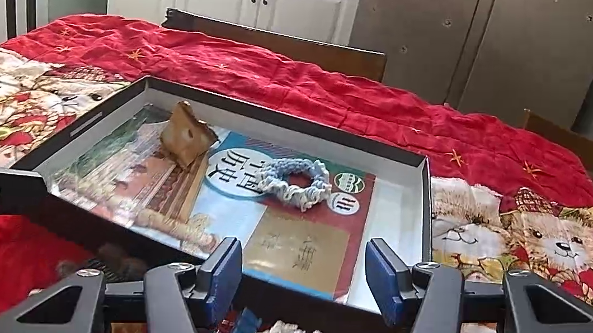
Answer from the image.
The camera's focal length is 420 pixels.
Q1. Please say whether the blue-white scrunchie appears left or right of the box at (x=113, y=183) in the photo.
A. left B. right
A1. B

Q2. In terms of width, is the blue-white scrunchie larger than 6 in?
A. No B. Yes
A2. A

